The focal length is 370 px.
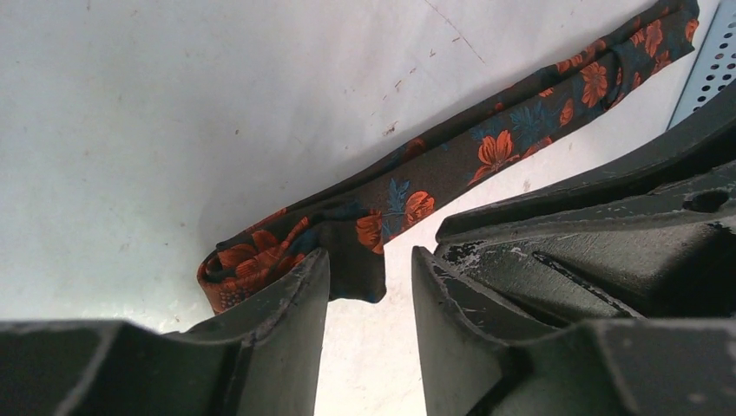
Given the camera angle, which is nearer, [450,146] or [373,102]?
[373,102]

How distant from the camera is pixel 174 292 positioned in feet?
0.438

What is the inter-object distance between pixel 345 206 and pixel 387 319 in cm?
9.4

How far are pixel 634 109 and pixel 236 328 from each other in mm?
476

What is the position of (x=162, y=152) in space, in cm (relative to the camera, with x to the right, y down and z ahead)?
(-6.7, -1.8, 11.9)

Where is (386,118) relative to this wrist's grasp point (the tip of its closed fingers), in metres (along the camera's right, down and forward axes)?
(0.010, -0.061, 0.027)

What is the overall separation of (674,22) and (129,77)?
476 millimetres

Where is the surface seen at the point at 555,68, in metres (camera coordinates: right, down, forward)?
(0.128, -0.097, 0.256)

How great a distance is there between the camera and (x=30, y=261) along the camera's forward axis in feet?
0.345

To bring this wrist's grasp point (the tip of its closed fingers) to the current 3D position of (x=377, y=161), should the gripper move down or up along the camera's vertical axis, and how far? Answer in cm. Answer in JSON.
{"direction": "up", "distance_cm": 4.0}

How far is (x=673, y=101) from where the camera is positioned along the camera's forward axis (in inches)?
19.42

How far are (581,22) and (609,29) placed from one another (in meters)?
0.055

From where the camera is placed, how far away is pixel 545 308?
0.432 feet

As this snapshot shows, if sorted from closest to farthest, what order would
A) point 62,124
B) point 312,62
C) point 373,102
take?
1. point 62,124
2. point 312,62
3. point 373,102

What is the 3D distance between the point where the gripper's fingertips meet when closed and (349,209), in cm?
1.9

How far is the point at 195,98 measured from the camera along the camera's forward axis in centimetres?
12.2

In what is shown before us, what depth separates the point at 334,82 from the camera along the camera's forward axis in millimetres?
154

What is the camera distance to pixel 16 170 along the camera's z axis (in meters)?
0.098

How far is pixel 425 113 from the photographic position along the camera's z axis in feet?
0.632

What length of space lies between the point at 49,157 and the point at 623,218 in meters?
0.164

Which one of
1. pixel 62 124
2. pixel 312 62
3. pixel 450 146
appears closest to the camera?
pixel 62 124

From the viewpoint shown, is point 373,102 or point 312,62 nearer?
point 312,62

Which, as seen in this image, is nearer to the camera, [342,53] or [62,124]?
[62,124]

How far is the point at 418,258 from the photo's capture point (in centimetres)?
12.4

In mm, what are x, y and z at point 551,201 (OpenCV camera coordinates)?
(66, -3, 135)

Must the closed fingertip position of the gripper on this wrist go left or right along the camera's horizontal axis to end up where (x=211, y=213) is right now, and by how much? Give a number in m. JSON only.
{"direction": "left", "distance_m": 0.055}
